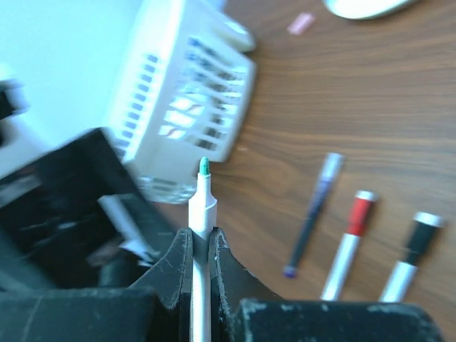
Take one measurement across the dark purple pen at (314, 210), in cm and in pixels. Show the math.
Real span ~ 14.0 cm
Edge pixels: (290, 277), (336, 153)
Apparent span = sqrt((336 - 290)**2 + (277 - 153)**2) = 132 px
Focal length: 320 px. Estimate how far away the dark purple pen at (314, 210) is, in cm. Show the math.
Distance from the camera = focal length * real span / apparent span = 320 * 14.0 / 132 = 33.9 cm
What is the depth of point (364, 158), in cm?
30.2
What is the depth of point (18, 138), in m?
0.214
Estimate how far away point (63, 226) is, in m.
0.221
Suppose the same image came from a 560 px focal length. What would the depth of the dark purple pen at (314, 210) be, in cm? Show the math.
Distance from the camera = focal length * real span / apparent span = 560 * 14.0 / 132 = 59.4 cm
